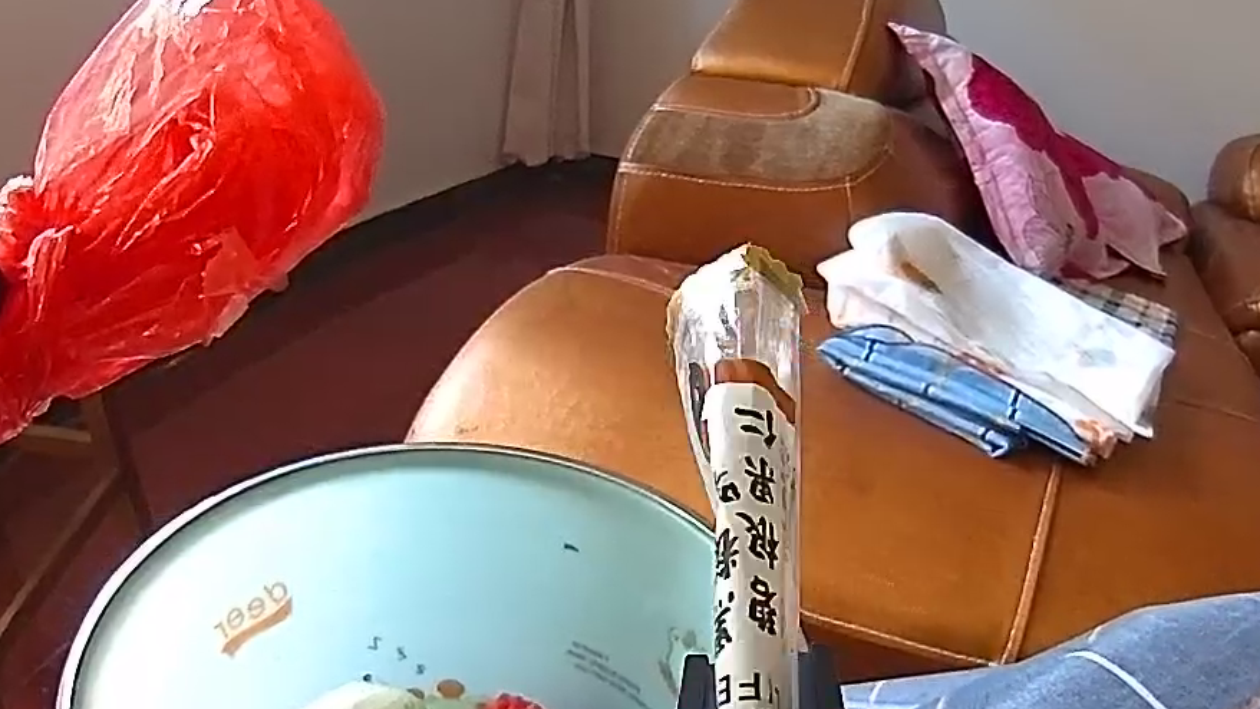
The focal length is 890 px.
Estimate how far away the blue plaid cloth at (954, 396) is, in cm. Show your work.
True size ≈ 28.7 cm
Opposite edges: (833, 334), (1085, 463)
Size in the image = √((1085 − 833)² + (463 − 334)²) = 283 px
Depth = focal length × true size ÷ size in the image = 890 × 28.7 ÷ 283 = 90.3 cm
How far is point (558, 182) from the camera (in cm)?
269.3
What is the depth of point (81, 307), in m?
0.135
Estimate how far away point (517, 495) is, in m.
0.328
